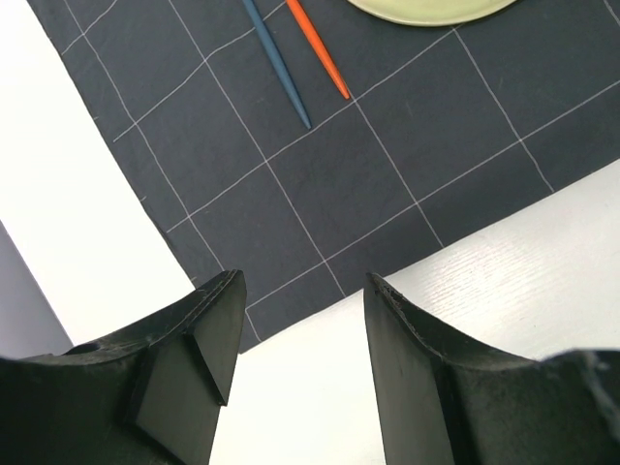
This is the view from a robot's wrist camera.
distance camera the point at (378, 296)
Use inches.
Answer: 4.4 in.
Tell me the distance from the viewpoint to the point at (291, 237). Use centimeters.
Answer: The depth is 32.0 cm.
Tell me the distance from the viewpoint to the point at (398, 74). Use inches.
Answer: The depth is 11.4 in.
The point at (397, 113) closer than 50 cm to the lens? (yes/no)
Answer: Yes.
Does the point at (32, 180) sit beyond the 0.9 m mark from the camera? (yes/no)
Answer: No.
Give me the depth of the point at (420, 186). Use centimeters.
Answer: Depth: 29.5 cm.
